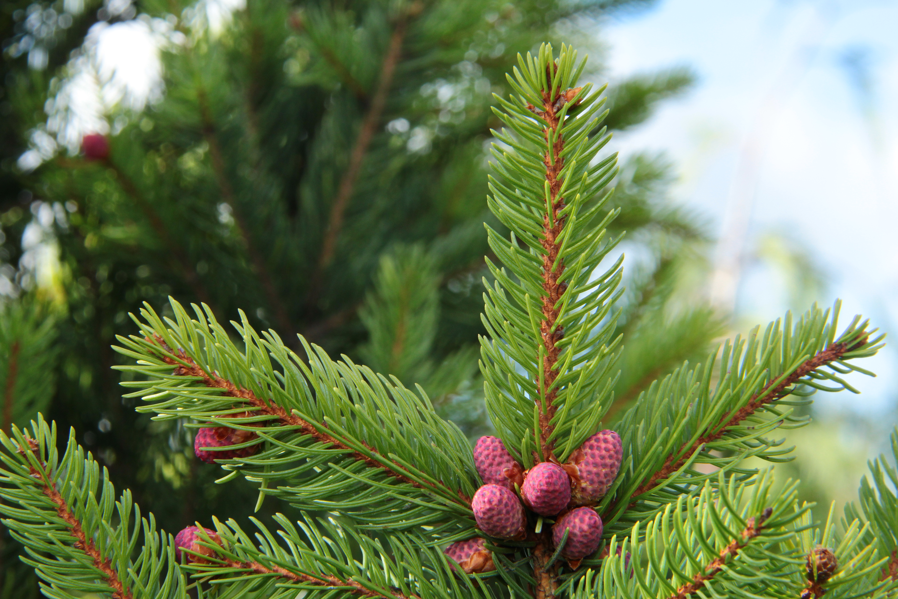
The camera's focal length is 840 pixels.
<question>10 cm: is the cluster of pink cone located at (540, 497) wider than that?
[a] Yes
[b] No</question>
<answer>b</answer>
<question>size check: the spruce branch located at (550, 264) or the pink male cone located at (596, 466), which wins?
[a] the spruce branch
[b] the pink male cone</question>
<answer>a</answer>
<question>Report the longest visible dimension of the vertical central shoot.
[a] 11 cm
[b] 18 cm
[c] 6 cm
[d] 4 cm</question>
<answer>a</answer>
